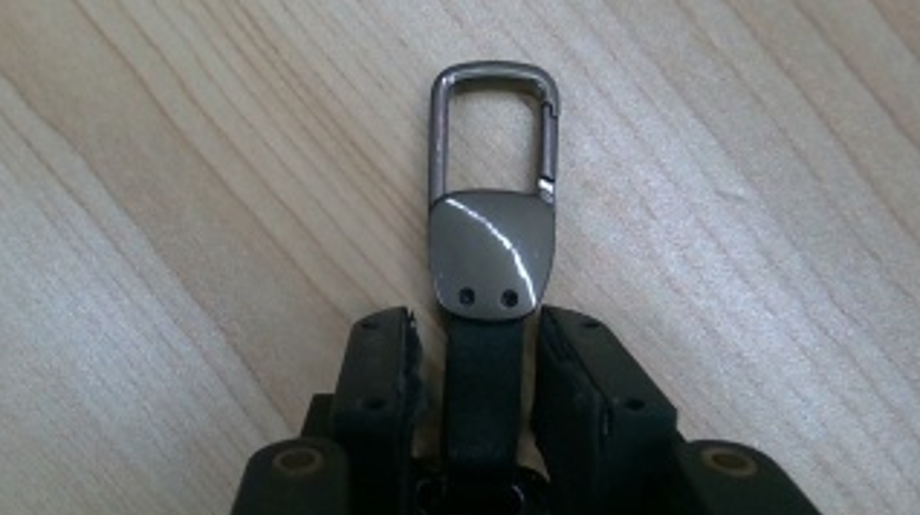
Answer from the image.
I want to know how far the metal key clip near (493, 224) is from the camera.
[a] 85 mm
[b] 57 mm
=> [a]
What gripper opening do I need for the metal key clip near (493, 224)?
=> 20 mm
